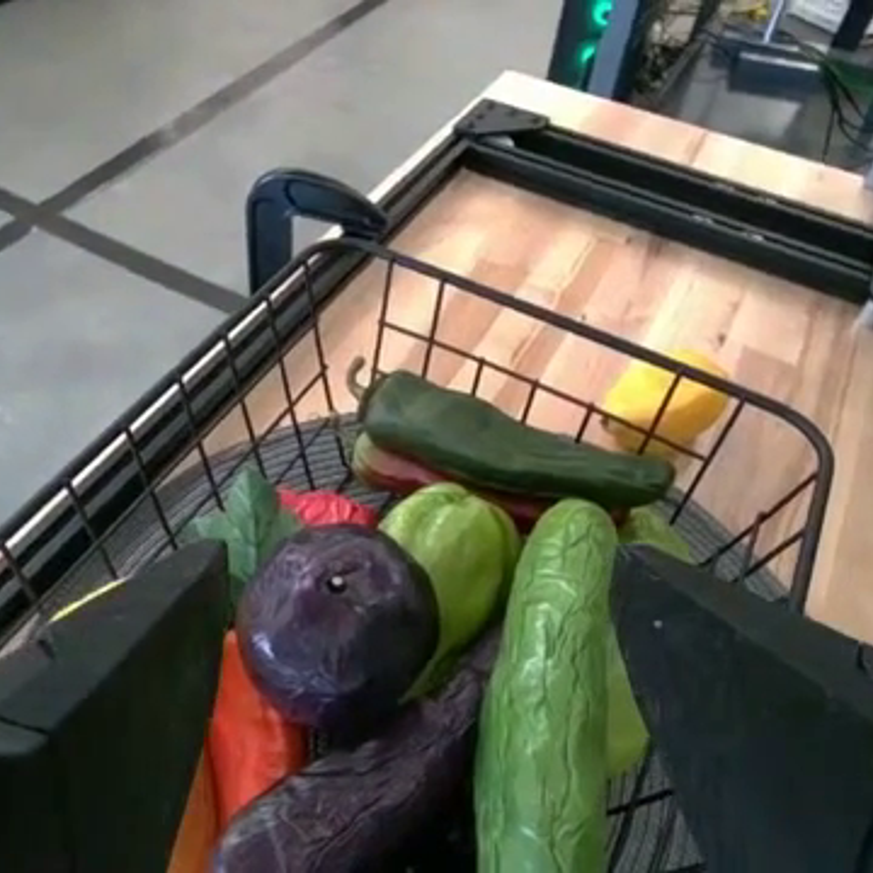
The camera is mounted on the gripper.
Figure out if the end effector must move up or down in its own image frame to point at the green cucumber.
down
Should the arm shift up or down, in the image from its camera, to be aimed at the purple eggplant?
down
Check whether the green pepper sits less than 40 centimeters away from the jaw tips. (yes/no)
Yes.
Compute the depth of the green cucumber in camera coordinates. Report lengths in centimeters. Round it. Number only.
24
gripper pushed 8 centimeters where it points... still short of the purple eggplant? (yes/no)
Yes.
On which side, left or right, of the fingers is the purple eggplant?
left
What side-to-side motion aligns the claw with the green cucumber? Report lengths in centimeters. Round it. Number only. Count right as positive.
4
